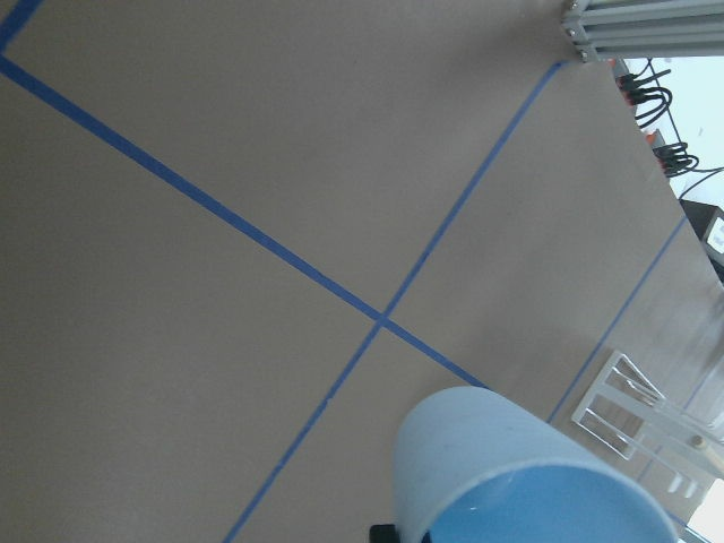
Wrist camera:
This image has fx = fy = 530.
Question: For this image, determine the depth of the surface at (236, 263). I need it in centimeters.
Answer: 45.9cm

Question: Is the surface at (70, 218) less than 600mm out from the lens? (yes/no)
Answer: yes

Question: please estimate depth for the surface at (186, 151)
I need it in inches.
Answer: 16.1in

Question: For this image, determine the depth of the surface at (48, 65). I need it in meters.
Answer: 0.348m

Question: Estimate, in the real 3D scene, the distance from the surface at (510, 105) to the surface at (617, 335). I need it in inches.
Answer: 17.6in

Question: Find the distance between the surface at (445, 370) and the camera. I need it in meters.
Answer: 0.639m

